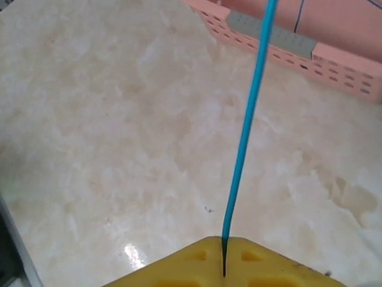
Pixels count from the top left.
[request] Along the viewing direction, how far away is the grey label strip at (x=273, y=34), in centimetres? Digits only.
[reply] 26.6
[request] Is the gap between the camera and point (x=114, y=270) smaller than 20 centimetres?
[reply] no
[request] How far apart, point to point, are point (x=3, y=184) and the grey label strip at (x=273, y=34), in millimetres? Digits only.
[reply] 347
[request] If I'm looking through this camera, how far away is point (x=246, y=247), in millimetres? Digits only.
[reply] 84
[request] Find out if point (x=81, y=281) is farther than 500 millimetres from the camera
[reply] no
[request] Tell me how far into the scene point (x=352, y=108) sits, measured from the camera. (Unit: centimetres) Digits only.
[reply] 30.8
